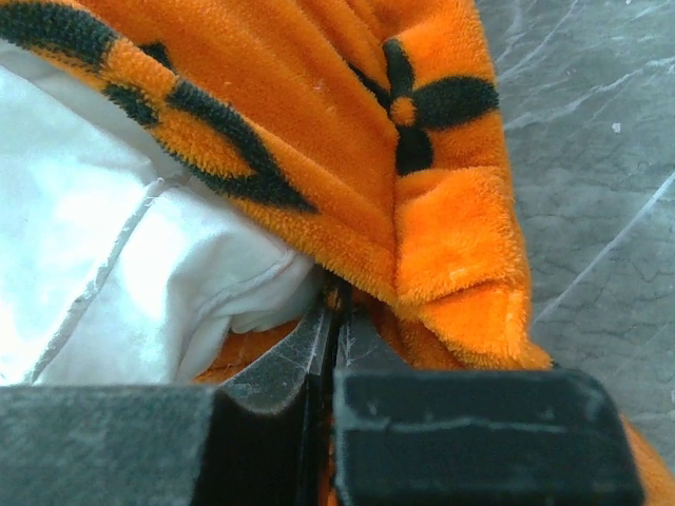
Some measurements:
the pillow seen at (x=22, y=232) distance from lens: 9.5 centimeters
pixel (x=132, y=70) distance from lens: 9.4 centimeters
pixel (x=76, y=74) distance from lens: 9.5 centimeters
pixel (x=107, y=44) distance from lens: 9.2 centimeters
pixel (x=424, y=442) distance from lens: 3.1 centimeters
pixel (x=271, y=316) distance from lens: 12.4 centimeters
